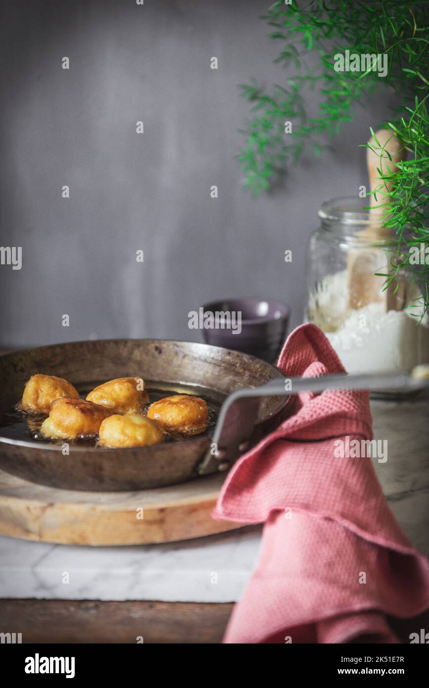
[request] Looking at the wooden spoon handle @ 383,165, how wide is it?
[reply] 2.9cm
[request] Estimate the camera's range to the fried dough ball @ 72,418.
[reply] 73.7cm
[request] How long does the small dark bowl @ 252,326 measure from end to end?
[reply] 8.2cm
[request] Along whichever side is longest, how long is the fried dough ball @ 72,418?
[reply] 5.3cm
